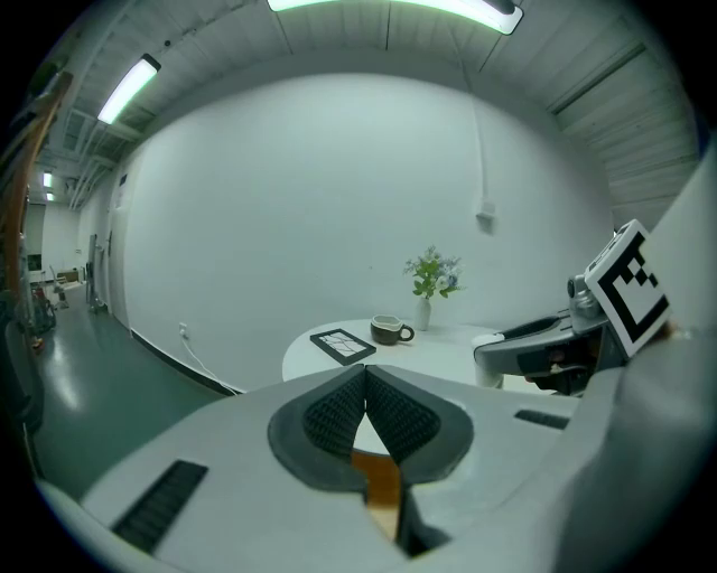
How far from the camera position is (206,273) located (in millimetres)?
773

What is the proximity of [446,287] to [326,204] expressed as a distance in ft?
1.972

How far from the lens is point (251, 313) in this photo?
2.568ft

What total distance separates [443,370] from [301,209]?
31.91 inches

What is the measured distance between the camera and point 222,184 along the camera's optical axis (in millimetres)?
716

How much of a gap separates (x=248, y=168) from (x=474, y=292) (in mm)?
1330

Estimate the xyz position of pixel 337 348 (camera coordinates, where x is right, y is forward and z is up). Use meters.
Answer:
(-0.057, 0.409, -0.165)

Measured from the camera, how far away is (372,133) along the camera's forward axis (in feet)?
2.187

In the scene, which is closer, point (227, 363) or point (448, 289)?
point (448, 289)

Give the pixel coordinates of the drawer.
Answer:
[383,488]

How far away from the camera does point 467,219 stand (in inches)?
27.48

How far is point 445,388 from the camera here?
0.226 ft

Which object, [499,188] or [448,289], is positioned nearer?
[448,289]

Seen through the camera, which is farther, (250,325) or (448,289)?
(250,325)

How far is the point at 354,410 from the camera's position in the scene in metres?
0.088

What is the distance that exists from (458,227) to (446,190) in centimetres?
18.5

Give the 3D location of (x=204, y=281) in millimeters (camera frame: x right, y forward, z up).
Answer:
(-906, 779, 12)

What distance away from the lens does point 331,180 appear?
27.59 inches
